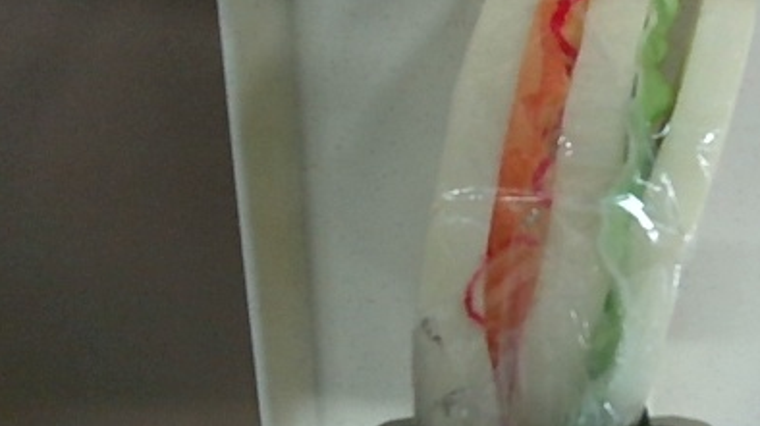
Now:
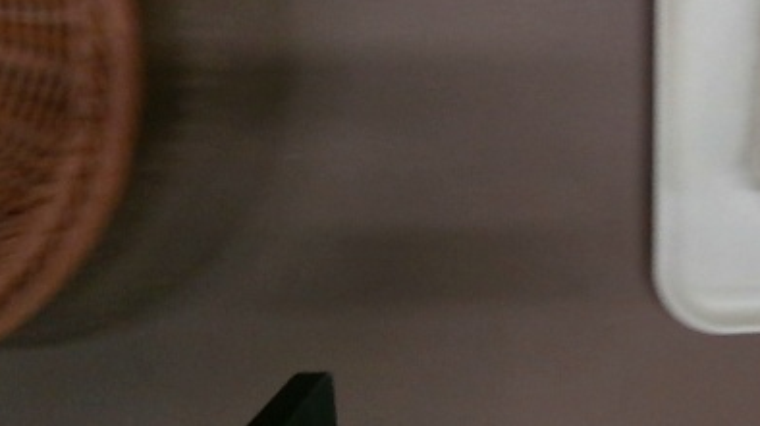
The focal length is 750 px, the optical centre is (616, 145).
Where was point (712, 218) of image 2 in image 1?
out of view
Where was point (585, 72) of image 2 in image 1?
[150, 264]
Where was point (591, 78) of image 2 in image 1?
[162, 273]
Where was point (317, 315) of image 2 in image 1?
out of view
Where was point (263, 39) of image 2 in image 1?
out of view
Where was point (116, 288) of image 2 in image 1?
out of view
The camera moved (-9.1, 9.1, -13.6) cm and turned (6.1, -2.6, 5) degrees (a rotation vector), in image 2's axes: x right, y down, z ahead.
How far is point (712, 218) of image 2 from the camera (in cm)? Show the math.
In image 1: out of view, so can't triangulate
Estimated depth: about 34.0 cm
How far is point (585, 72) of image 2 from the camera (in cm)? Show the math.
In image 1: (150, 264)
Lens distortion: small
With the camera's turn undone = (150, 264) rotated by (-6.1, 2.6, -5) degrees = (200, 382)
Parallax in x = 200 - 585 = -385 px
Pixels from centre = 200 - 616 = -416 px
Depth = (focal length * move right - pixels from centre * move ahead) / parallax = (750 * (-9.1) - (-416) * (-13.6)) / (-385) = (-6825 - 5657.6) / (-385) = -12482.6 / (-385) = 32.4 cm
